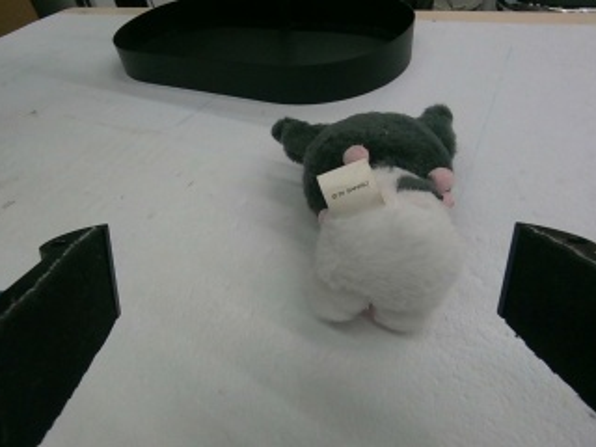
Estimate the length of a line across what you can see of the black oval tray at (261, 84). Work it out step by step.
Physical span ≈ 25.3 cm
Edge pixels: (118, 52), (410, 52)
Apparent span = 410 − 118 = 292 px
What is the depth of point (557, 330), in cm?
7.8
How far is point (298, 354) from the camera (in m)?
0.157
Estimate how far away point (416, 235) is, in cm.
12.5
